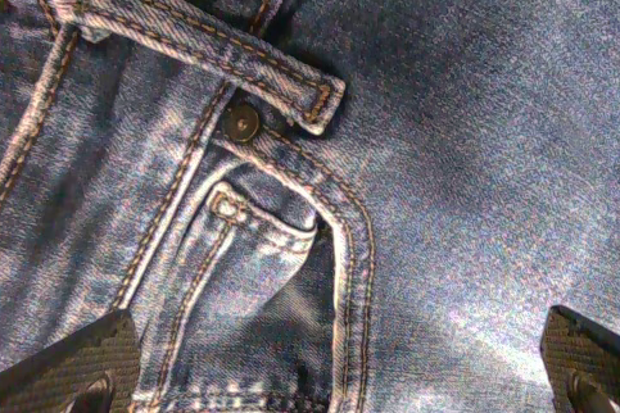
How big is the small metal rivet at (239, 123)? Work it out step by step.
True span ~ 1.0 cm
Edge pixels: (228, 135), (253, 110)
Span in pixels = sqrt((253 - 228)**2 + (135 - 110)**2) = 35 px
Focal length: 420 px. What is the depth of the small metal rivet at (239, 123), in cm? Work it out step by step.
Distance = focal length * true span / span in pixels = 420 * 1.0 / 35 = 12.0 cm
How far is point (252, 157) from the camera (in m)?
0.121
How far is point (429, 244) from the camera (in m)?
0.129
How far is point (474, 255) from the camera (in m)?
0.128
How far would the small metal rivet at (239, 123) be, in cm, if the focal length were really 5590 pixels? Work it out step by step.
Distance = focal length * true span / span in pixels = 5590 * 1.0 / 35 = 159.7 cm
